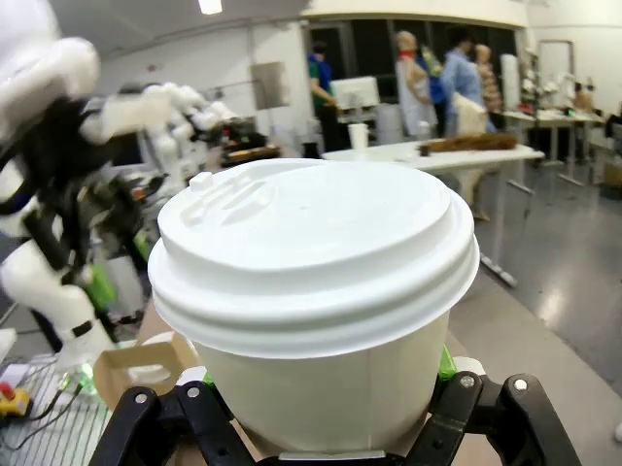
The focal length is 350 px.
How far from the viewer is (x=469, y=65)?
2348 mm

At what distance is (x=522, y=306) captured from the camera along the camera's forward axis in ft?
6.231

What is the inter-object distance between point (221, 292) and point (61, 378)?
93.4cm

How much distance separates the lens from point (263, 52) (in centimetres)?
560.7

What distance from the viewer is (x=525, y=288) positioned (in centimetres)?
205.4

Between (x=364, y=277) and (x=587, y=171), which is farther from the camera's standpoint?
(x=587, y=171)

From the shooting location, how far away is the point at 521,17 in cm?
558.7

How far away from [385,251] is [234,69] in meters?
6.472

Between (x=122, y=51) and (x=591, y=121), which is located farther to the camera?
(x=122, y=51)

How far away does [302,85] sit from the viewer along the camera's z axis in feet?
19.474

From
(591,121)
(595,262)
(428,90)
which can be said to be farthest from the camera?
(591,121)

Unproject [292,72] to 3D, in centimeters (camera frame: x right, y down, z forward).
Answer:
(-34.5, -301.4, 582.3)

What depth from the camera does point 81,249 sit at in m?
0.243

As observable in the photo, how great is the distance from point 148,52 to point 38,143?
6.480 meters

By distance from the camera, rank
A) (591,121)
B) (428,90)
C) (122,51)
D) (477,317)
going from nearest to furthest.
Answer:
(477,317) < (428,90) < (591,121) < (122,51)

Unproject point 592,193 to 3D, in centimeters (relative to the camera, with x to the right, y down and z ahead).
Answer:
(339.0, -57.1, 327.5)

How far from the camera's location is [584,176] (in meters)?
3.849

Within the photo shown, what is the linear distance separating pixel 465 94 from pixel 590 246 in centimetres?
167.0

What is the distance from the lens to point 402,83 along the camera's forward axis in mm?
2850

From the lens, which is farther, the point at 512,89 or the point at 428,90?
the point at 512,89

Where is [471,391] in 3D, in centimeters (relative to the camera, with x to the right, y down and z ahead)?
(4.6, 4.3, 8.7)

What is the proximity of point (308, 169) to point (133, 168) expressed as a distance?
3.162m

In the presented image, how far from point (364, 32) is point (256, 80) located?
84.76 inches
